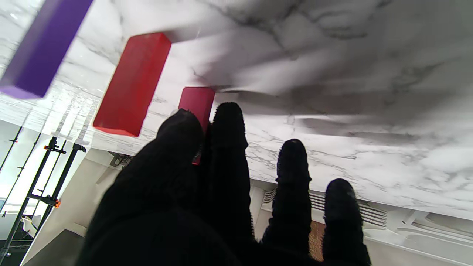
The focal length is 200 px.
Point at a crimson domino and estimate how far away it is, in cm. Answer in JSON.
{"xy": [197, 101], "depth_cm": 11.4}
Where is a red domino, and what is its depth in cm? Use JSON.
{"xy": [133, 83], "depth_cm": 7.4}
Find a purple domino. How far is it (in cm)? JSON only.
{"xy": [40, 48], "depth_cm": 5.1}
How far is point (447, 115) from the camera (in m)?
0.086
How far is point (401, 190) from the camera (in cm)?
24.2
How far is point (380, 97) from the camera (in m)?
0.086
